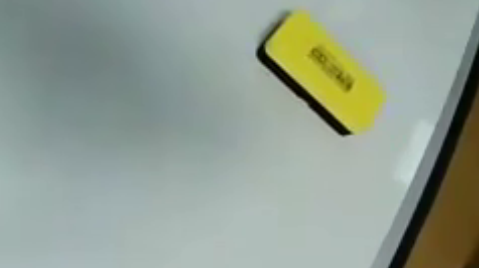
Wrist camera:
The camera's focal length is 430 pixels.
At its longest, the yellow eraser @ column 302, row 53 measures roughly 10.9 cm.
